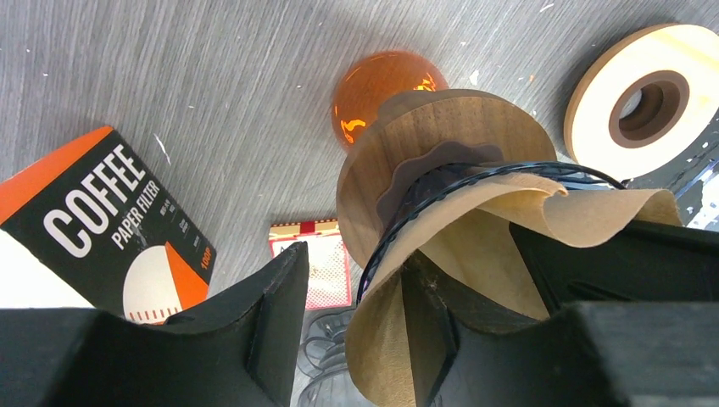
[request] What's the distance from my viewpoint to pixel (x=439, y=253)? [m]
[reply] I'd estimate 0.158 m.
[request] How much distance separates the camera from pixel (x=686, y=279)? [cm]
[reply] Looks like 9.3 cm.
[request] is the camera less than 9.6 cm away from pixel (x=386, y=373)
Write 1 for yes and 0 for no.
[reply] 0
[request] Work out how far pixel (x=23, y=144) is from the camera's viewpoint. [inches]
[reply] Looks like 10.3 in.
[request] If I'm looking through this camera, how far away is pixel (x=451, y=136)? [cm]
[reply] 13.7 cm, roughly.
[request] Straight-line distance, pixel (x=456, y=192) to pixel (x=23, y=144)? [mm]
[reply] Around 318 mm, point to point.
